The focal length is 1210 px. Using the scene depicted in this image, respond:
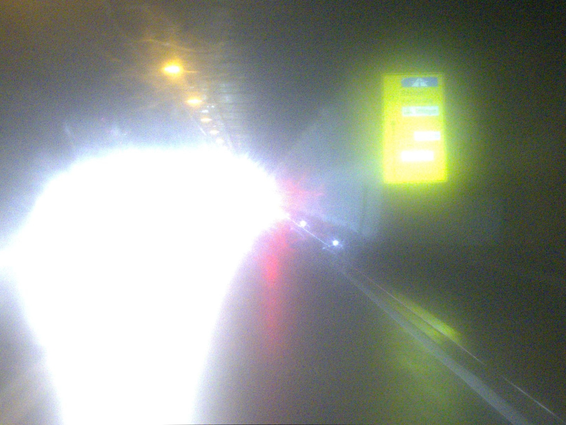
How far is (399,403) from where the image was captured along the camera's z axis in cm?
3305

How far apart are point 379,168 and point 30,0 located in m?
13.7

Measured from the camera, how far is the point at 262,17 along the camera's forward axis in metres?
33.0

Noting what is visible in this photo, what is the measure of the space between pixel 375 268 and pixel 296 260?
2.17 meters

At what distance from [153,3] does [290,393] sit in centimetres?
1431

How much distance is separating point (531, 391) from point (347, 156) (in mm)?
7990

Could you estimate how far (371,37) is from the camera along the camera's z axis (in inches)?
1301

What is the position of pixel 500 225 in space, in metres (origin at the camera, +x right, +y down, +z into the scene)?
(5.89, 0.34, 32.89)

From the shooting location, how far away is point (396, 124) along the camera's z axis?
33198mm

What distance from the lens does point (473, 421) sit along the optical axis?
32652 millimetres

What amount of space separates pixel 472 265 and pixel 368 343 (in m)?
3.55

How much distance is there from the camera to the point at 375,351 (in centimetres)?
3310

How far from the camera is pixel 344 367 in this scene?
109ft

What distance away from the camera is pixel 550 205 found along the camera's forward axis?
107 ft

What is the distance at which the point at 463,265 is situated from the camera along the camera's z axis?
33176mm

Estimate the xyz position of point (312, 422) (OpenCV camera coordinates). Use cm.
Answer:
(81, 566, 3296)

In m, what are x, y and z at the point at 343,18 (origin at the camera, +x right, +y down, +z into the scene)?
(1.65, -5.25, 33.00)

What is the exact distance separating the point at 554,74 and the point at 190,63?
32.1 ft
